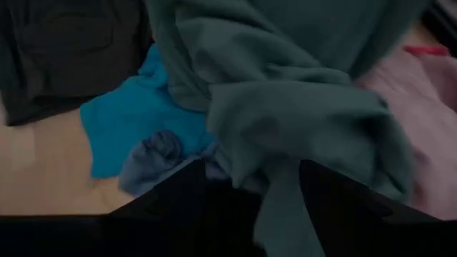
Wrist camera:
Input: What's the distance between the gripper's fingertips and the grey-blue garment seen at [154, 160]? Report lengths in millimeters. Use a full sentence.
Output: Right now, the grey-blue garment is 199 mm from the gripper tips.
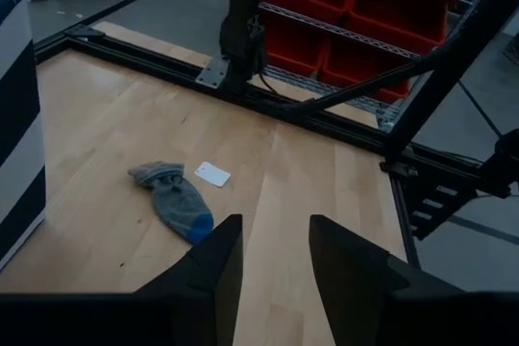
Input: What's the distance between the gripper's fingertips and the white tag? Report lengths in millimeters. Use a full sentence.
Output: Right now, the white tag is 391 mm from the gripper tips.
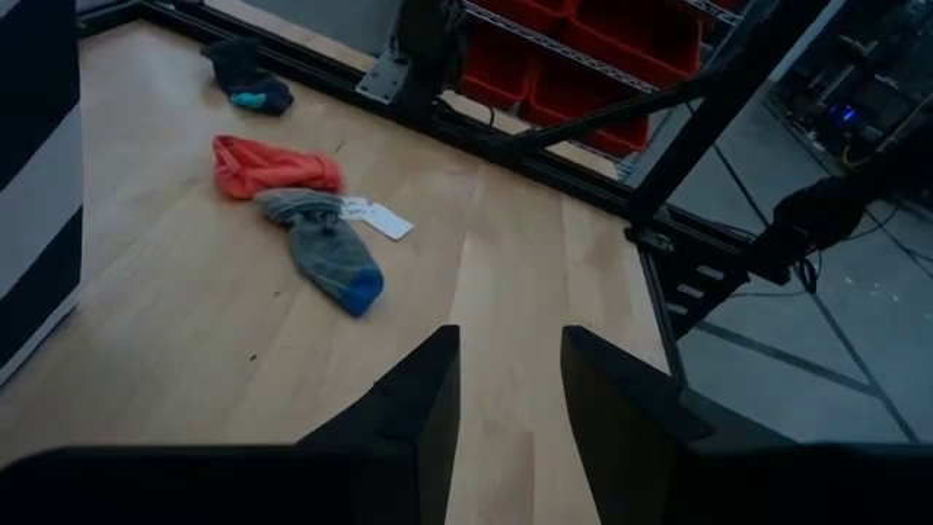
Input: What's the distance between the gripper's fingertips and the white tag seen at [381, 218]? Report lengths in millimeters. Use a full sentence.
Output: Right now, the white tag seen at [381, 218] is 403 mm from the gripper tips.
